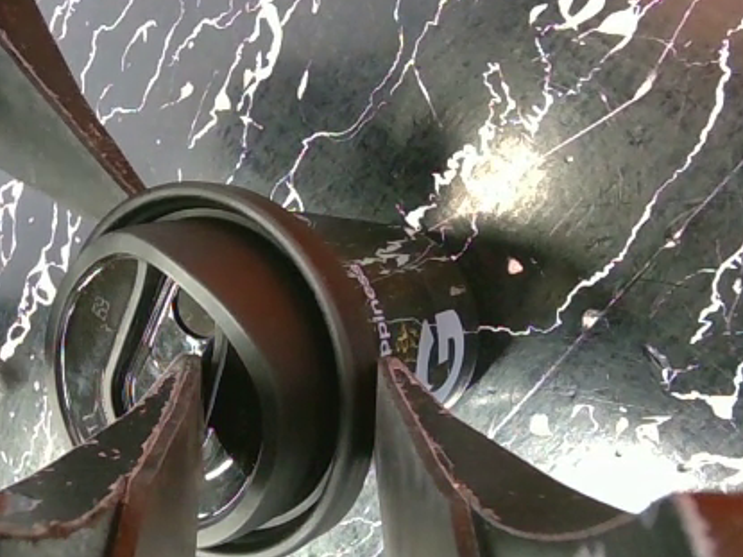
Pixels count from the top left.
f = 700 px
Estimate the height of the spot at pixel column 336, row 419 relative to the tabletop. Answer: About 3.8 inches
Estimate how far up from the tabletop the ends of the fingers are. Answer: About 3.7 inches
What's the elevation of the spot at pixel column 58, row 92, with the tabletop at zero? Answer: About 4.2 inches
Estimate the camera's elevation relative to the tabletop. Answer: About 8.4 inches
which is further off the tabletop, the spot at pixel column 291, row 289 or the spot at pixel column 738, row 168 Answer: The spot at pixel column 291, row 289
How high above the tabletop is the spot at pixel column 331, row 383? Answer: About 3.9 inches
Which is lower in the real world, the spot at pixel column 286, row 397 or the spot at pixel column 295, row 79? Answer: The spot at pixel column 295, row 79
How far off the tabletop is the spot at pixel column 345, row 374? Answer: About 3.9 inches
